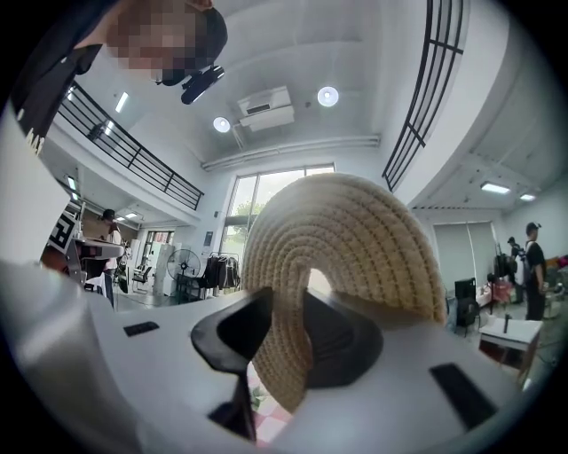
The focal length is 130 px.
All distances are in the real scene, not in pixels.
**Question:** The spot at (267, 161) to the spot at (185, 160), how far?
**Answer:** 3.00 m

**Question:** Estimate how far the spot at (192, 165) lies from the spot at (369, 133) in the physical scene.
**Answer:** 6.07 m

**Question:** Work out how far the spot at (210, 285) is from the camera's viewpoint.
**Answer:** 2.92 m

**Question:** Is it the spot at (251, 104) or the spot at (369, 133) that's closer to the camera?
**Answer:** the spot at (251, 104)

**Question:** Could you check if the spot at (236, 258) is closer to the camera than 8 m? (Y/N)
**Answer:** Y

